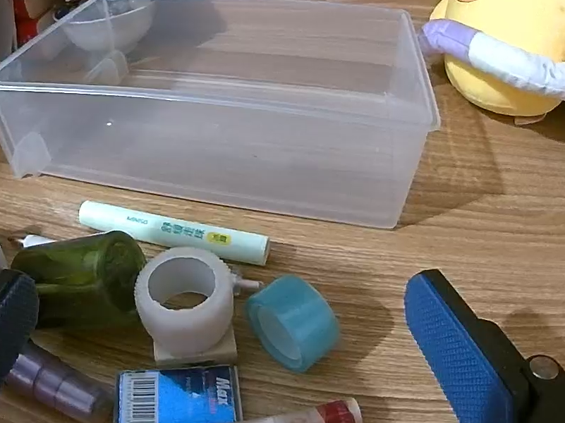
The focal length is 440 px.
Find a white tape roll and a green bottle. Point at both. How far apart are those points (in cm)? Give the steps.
White tape roll: at (183, 332), depth: about 14.9 cm
Green bottle: at (84, 278), depth: about 15.9 cm
Gap in the image plane: about 4.2 cm
Depth gap = 15.9 - 14.9 = 1.0 cm
Total distance = sqrt(gap in the image plane^2 + depth gap^2) = sqrt(4.2^2 + 1.0^2) = 4.3 cm
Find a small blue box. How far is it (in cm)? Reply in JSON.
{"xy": [194, 395], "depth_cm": 15.4}
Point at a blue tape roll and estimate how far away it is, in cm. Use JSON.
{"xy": [292, 319], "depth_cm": 15.0}
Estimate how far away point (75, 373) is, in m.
0.154
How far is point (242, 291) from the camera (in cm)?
20.4
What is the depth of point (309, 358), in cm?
15.1
